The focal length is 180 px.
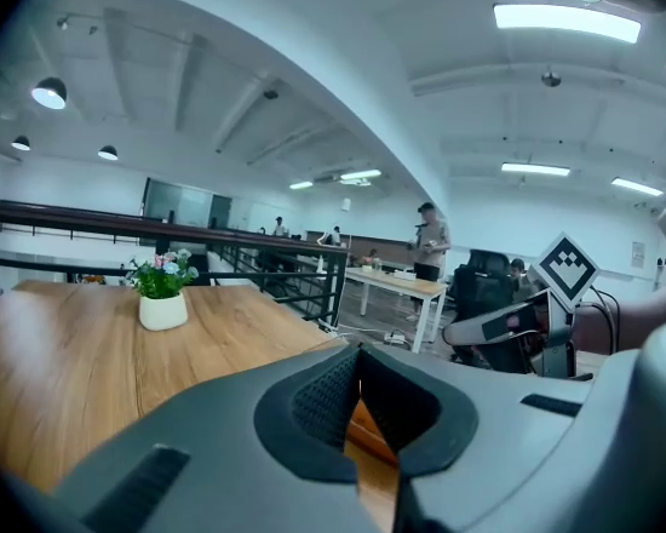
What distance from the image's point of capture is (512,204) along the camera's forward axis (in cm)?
285.6

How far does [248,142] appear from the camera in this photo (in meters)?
4.465

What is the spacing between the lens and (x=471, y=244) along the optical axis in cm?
355.4

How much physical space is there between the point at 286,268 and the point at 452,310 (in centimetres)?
341.5

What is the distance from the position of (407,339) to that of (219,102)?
561.7 cm

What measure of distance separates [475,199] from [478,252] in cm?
355.1

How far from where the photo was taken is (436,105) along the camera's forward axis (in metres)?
2.017

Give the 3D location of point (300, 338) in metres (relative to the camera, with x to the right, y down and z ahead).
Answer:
(-0.091, 0.201, 0.499)

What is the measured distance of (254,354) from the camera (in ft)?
1.285

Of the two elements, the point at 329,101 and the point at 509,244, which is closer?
the point at 329,101

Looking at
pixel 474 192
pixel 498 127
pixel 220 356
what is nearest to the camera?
pixel 220 356

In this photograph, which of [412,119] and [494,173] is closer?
[412,119]

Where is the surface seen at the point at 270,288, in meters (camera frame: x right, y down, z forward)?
(-1.042, 0.379, 3.036)

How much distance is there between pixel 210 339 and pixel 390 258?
15.925 feet

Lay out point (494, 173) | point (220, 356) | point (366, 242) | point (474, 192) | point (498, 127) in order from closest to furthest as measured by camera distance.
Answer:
point (220, 356)
point (498, 127)
point (494, 173)
point (474, 192)
point (366, 242)

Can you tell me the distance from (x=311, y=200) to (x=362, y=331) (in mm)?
5640

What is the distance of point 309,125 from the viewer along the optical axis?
3.374 meters

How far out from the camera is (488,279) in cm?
101.6

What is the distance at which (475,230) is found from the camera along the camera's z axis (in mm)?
3484

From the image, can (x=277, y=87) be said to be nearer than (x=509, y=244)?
Yes

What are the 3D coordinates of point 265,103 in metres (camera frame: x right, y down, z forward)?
(-1.430, -3.192, 2.823)

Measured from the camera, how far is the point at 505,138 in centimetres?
201.3

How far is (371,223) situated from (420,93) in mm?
3647
